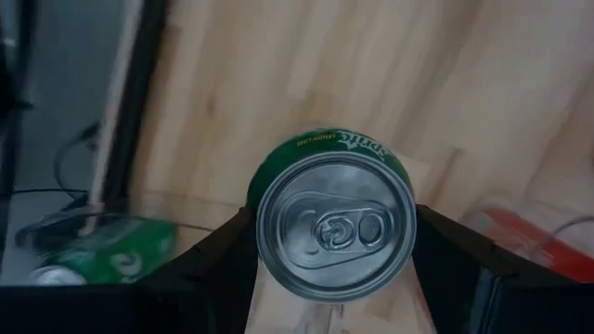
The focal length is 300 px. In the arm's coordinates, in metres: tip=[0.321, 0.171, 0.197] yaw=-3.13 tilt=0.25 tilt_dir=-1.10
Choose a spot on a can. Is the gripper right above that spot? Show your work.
Can: pixel (330, 189)
Where the gripper would land: (327, 222)
Offset right in the image ≈ 0.002 m
Offset up in the image ≈ 0.014 m
Image right, in the arm's axes = (cos(yaw), sin(yaw)) = (cos(-3.13), sin(-3.13)) = (-1.000, -0.012)
Image up, in the arm's axes = (-sin(yaw), cos(yaw)) = (0.012, -1.000)
Move = offset right * image right + offset up * image up = 0.002 * (-1.000, -0.012) + 0.014 * (0.012, -1.000) = (-0.002, -0.014) m
Target = tip + move = (0.321, 0.171) + (-0.002, -0.014) = (0.319, 0.157) m
Distance to move = sqrt((-0.002)^2 + (-0.014)^2) = 0.014 m
Lined up (within 0.02 m)? 0.014 < 0.02, so yes
